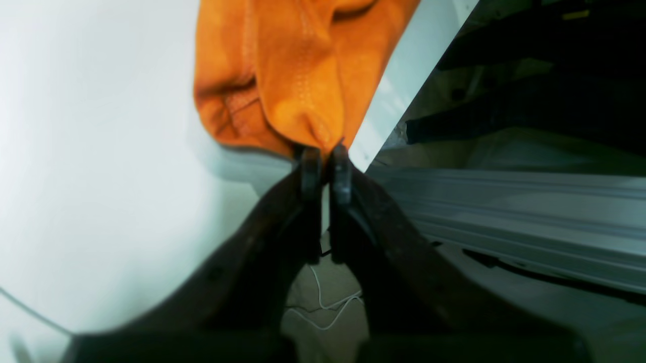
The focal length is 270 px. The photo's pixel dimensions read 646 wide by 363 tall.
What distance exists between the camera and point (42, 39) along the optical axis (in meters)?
0.072

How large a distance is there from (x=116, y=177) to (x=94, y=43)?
0.040m

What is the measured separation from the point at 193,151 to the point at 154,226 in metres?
0.029

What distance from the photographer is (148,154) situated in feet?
0.295

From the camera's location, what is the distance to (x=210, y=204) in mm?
102

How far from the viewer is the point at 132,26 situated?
84mm

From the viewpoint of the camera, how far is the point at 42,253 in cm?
7.8

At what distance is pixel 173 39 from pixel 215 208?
0.196 ft

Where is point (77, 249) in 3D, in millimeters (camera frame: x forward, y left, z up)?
(82, 76, -20)

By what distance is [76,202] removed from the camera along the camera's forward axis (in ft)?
0.264

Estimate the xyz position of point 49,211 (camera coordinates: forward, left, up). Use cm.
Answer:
(7.7, 8.0, -0.8)

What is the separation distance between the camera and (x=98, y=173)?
0.272 ft

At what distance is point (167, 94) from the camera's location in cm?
9.1

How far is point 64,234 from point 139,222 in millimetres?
19

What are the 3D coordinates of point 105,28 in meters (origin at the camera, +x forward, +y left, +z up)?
(0.080, 0.066, 0.046)

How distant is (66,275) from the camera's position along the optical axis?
81 mm

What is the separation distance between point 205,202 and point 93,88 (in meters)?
0.047
